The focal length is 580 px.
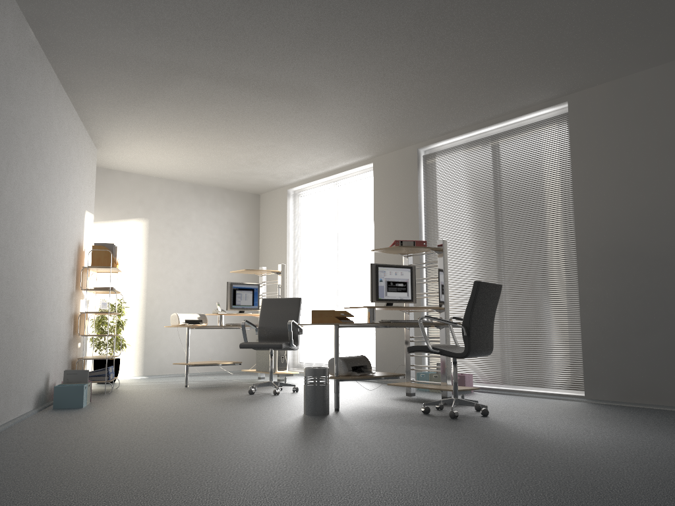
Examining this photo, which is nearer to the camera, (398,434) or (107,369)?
(398,434)

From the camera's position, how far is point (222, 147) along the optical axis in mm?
7477

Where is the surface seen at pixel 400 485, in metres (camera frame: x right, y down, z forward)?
(0.28, 1.02, 2.56)

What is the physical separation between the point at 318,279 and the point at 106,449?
553cm

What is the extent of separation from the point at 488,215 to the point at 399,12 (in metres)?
2.88

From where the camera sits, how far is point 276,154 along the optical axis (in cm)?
777

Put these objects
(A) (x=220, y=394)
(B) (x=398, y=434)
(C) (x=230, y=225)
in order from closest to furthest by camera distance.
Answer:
(B) (x=398, y=434)
(A) (x=220, y=394)
(C) (x=230, y=225)

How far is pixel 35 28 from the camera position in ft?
14.8

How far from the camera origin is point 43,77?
16.1 ft

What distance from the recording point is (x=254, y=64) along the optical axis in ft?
16.9

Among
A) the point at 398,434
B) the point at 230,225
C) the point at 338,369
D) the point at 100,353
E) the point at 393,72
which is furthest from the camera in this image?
the point at 230,225

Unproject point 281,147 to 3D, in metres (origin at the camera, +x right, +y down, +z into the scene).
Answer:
(-0.71, -1.35, 7.49)

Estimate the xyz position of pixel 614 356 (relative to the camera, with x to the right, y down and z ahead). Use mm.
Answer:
(2502, 931, 5277)

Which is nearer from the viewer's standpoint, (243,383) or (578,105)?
(578,105)

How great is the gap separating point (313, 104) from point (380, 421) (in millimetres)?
3330

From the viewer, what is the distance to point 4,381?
4.10 m

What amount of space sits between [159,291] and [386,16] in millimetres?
5797

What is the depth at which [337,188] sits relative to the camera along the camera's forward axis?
28.7 ft

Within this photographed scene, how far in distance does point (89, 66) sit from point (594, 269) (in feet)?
16.2

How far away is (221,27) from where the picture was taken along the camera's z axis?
14.8ft

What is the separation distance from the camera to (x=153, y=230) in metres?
8.75

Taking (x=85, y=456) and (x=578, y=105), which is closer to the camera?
(x=85, y=456)

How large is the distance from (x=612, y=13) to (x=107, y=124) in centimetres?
516
